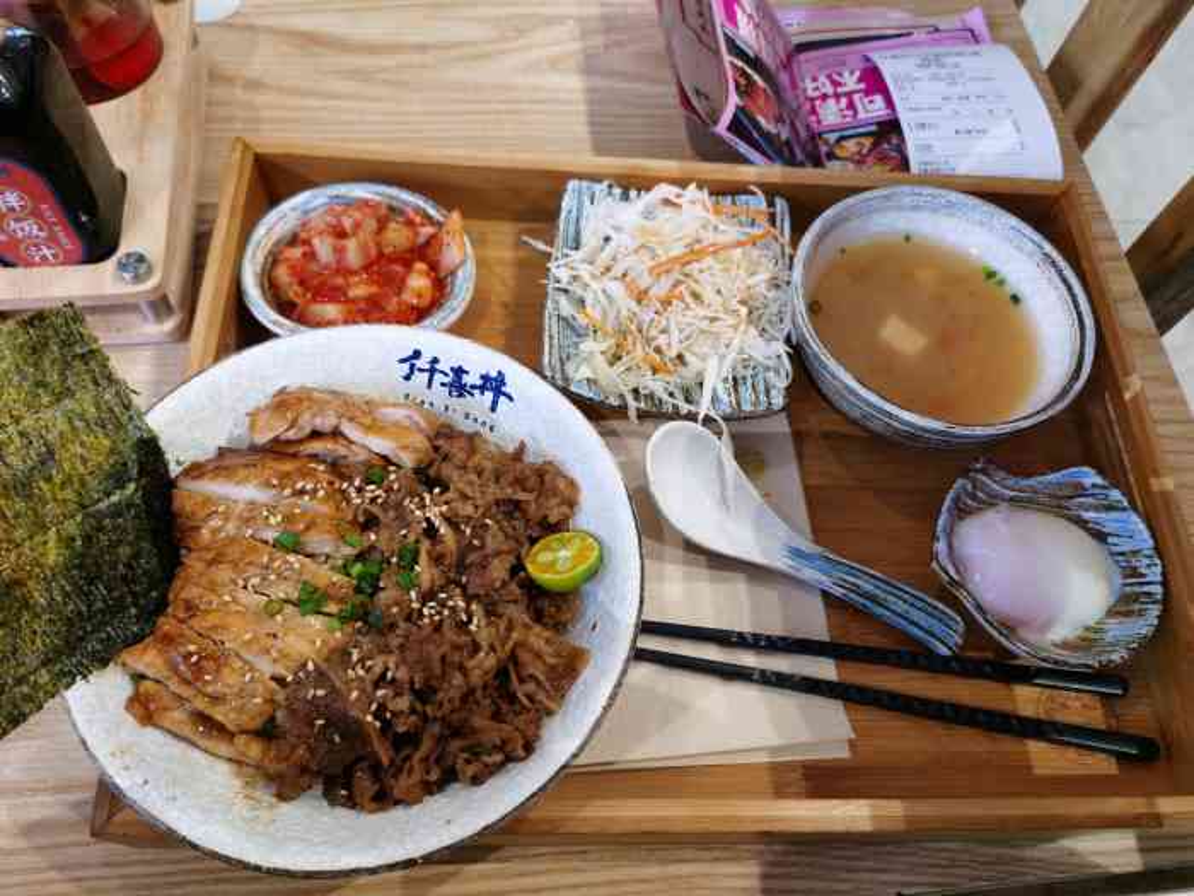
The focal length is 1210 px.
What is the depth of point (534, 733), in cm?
39.3
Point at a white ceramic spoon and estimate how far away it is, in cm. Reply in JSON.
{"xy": [770, 538], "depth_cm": 47.7}
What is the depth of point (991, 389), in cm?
51.3
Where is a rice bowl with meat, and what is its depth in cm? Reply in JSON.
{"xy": [381, 651], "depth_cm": 39.4}
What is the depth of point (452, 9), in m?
0.632
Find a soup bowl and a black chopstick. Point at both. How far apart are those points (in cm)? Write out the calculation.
Soup bowl: at (990, 251), depth ≈ 53.6 cm
Black chopstick: at (921, 709), depth ≈ 45.4 cm
Offset across the image ≈ 19.2 cm
Depth offset = 53.6 - 45.4 = 8.2 cm
Distance = sqrt(offset across the image^2 + depth offset^2) = sqrt(19.2^2 + 8.2^2) = 20.9 cm
